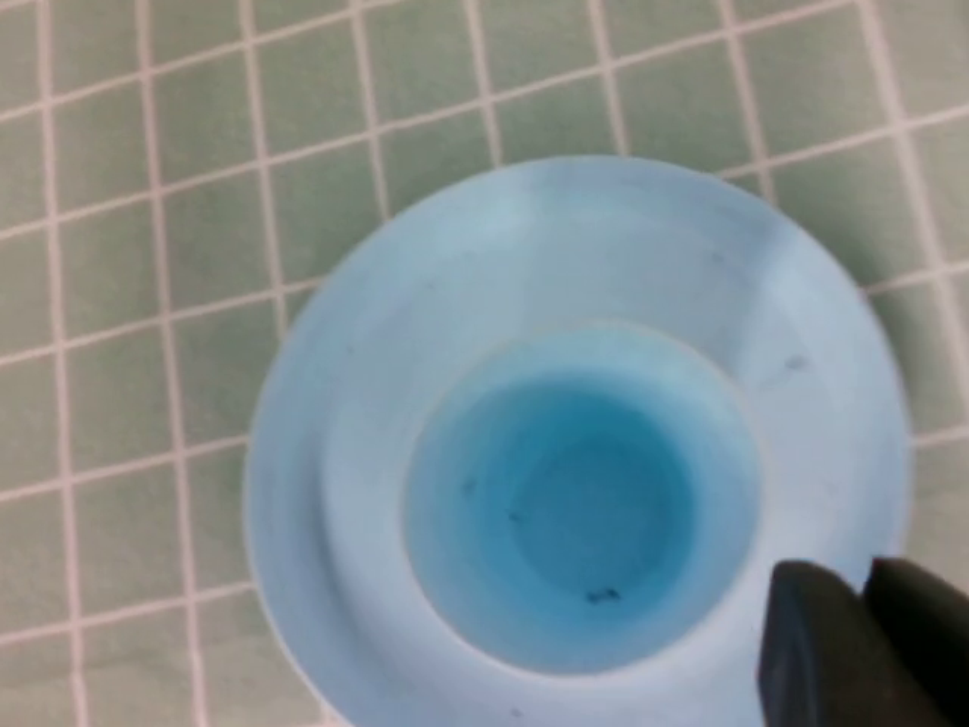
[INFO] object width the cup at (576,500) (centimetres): 11.3
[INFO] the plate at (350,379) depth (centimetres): 30.4
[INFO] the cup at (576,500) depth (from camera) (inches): 11.4
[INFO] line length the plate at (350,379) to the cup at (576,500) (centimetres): 8.4
